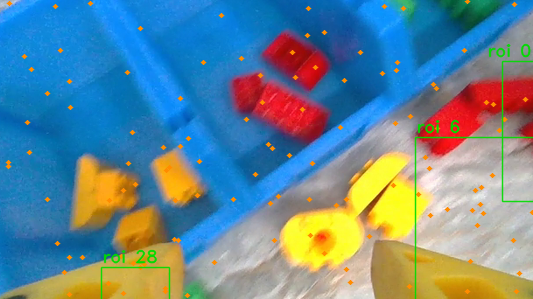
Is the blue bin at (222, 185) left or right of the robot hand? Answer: Left
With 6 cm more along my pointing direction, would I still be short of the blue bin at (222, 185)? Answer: Yes
